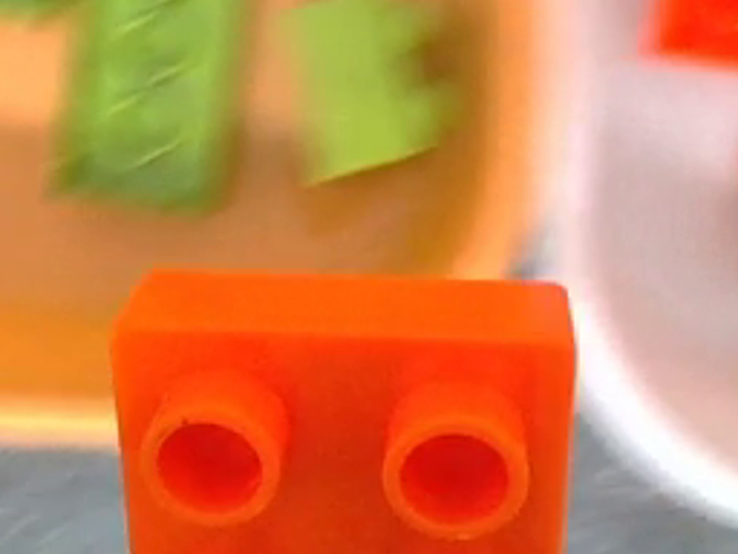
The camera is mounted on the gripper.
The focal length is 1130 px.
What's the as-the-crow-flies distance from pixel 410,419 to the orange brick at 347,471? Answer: Between pixel 410,419 and the orange brick at 347,471, the distance is 0.7 centimetres.
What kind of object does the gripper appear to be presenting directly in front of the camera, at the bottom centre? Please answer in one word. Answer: Brick
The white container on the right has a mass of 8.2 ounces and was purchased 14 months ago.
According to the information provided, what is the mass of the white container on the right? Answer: 8.2 ounces
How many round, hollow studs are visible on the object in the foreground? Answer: Two studs
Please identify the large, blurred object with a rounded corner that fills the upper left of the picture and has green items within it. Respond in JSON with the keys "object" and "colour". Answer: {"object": "bin", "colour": "orange"}
